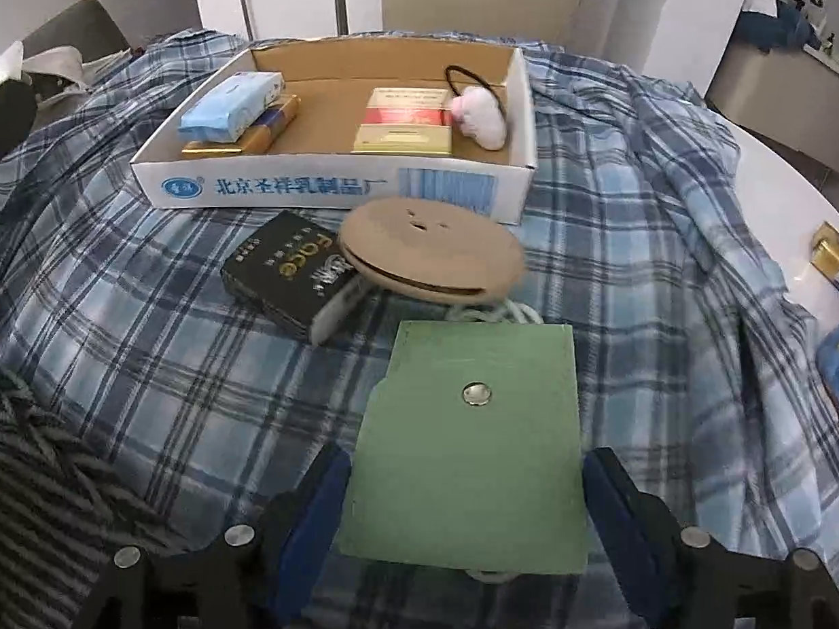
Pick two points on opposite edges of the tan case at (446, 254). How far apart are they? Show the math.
Real size ~ 7.4 cm
Endpoints: (339, 228), (523, 274)
Size in pixels = sqrt((523 - 339)**2 + (274 - 228)**2) = 190 px
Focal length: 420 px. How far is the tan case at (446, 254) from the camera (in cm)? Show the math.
Depth = focal length * real size / size in pixels = 420 * 7.4 / 190 = 16.4 cm
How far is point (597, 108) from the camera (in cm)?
29.2
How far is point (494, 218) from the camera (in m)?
0.214
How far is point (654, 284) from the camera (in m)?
0.202
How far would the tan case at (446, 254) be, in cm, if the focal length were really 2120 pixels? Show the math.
Depth = focal length * real size / size in pixels = 2120 * 7.4 / 190 = 82.6 cm
